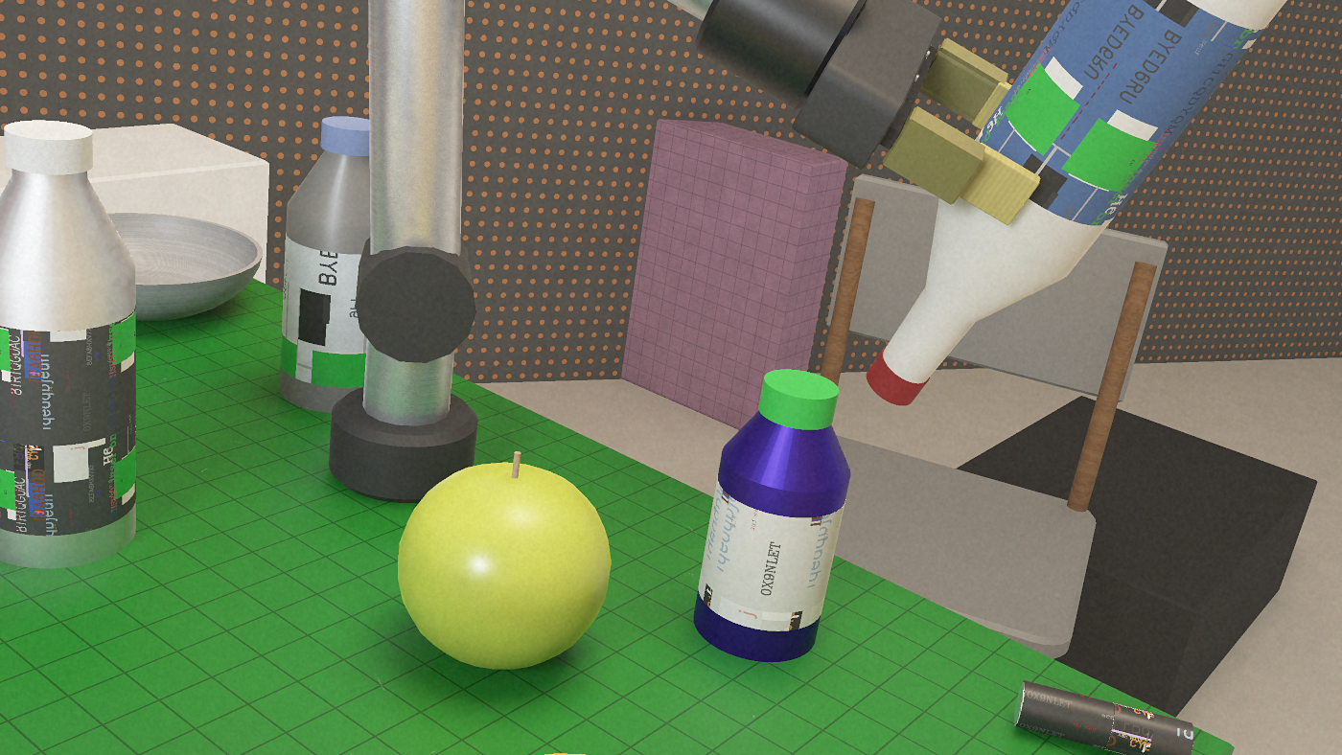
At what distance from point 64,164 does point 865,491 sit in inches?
57.20

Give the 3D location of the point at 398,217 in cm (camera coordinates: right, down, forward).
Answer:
(-11.9, -7.0, 59.4)

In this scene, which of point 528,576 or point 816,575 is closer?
point 528,576

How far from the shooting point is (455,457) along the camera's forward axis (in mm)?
636

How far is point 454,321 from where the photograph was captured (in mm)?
606

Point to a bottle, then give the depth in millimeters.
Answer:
(1079, 152), 609 millimeters

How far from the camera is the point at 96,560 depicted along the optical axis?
551 mm

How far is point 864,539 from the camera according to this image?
1.72 meters

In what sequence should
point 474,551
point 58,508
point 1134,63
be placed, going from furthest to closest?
point 1134,63, point 58,508, point 474,551

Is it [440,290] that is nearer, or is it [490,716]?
[490,716]

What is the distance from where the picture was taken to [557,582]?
0.49 metres

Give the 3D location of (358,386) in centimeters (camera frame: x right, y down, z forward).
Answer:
(-16.4, 0.5, 71.3)

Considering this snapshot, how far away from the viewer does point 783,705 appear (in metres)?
0.53

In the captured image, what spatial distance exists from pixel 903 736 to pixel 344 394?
0.35m

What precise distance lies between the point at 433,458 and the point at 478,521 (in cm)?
14.5

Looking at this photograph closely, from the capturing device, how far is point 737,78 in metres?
3.14

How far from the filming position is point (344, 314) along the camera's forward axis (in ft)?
2.28

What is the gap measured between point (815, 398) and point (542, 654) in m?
0.14
